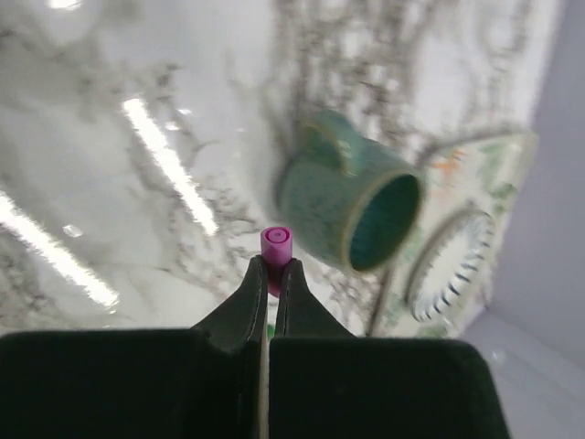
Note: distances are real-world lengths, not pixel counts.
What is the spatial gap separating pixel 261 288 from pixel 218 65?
17.0 cm

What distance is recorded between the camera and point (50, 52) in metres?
0.172

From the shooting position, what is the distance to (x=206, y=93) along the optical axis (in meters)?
0.228

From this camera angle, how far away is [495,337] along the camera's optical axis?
3.027 ft

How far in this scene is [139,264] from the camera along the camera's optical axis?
0.832 ft

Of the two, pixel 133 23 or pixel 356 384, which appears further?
pixel 133 23

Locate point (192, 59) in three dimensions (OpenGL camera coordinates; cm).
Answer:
(-6.1, 9.8, -21.3)

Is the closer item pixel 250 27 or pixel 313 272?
pixel 250 27

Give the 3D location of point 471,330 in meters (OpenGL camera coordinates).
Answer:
(0.472, -0.286, -0.952)

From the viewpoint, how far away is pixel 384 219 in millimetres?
316

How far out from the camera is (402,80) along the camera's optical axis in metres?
0.336

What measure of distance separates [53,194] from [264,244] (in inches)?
5.65

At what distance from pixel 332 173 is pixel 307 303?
0.540ft

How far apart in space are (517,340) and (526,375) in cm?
8.7

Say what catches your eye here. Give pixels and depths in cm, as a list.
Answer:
- pink-purple cap [276, 245]: 13.1 cm

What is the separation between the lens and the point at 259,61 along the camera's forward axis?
0.786 feet

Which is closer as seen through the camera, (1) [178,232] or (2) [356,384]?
(2) [356,384]

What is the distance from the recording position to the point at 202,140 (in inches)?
9.45
